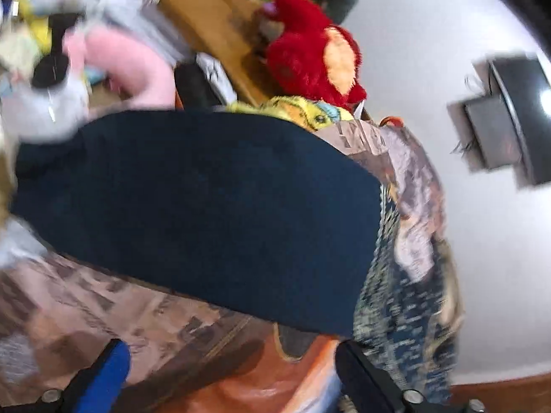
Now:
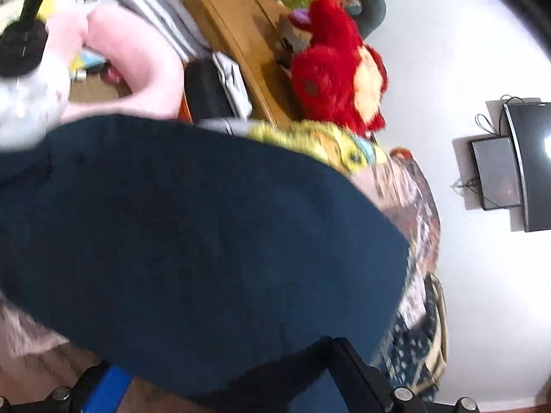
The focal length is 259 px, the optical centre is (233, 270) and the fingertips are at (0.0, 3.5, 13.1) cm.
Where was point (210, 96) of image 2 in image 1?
[198, 91]
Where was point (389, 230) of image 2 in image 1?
[354, 171]
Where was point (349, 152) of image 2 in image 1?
[315, 115]
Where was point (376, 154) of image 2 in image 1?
[341, 114]
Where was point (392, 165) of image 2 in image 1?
[362, 123]
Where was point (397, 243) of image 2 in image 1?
[366, 180]
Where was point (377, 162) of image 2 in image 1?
[342, 120]
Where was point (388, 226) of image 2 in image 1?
[353, 168]
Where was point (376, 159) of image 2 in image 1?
[341, 118]
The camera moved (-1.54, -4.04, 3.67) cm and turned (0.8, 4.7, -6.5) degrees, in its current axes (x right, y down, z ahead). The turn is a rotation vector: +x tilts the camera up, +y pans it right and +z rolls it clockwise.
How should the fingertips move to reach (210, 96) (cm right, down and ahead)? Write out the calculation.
Match in image 1: (198, 91)
Lens distortion: too large to triangulate
Depth ≈ 23.6 cm
Right of the camera ≈ -2.6 cm
Down from the camera ≈ -19.1 cm
Offset = (right, down, depth) − fingertips = (-2.6, -19.1, 23.6) − (0.0, 3.5, 13.1) = (-2.6, -22.6, 10.5) cm
Between the fingers? no
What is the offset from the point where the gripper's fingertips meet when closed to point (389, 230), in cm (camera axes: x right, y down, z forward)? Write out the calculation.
Match in image 1: (354, 171)
Lens distortion: noticeable, but triangulation still works here
Corrected for the turn = (354, 171) rotated by (-0.8, -4.7, 6.5) degrees = (338, 191)
Parallax in x = 338 − 389 = -51 px
Pixels from centre = 338 − 233 = 105 px
Depth = (focal length × move right − pixels from centre × move ahead) / parallax = (259 × (-1.54) − 105 × 3.67) / (-51) = (-398.86 − 385.35) / (-51) = -784.21 / (-51) = 15.4 cm
Right of the camera ≈ 10.8 cm
Down from the camera ≈ -2.8 cm
Offset = (right, down, depth) − fingertips = (10.8, -2.8, 15.4) − (0.0, 3.5, 13.1) = (10.8, -6.3, 2.3) cm
Between the fingers? no
